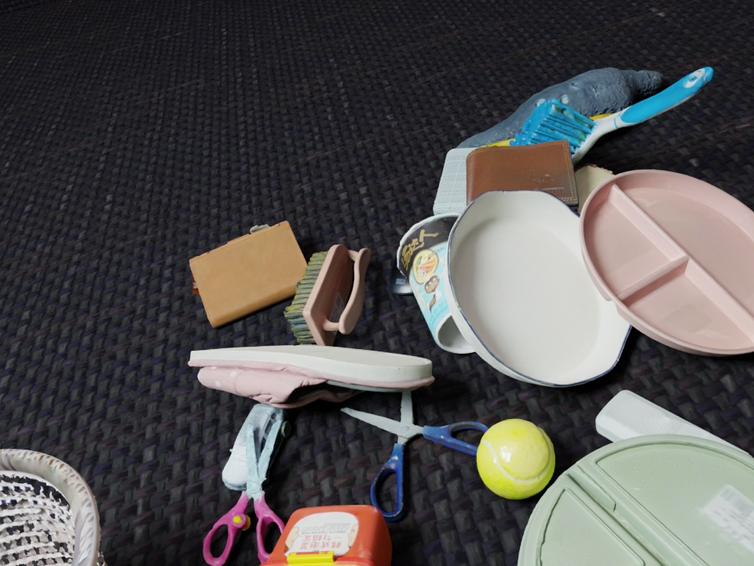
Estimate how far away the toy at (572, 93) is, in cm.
101.7
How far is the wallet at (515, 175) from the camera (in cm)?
80.4
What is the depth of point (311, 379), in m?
0.671
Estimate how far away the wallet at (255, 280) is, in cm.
87.8
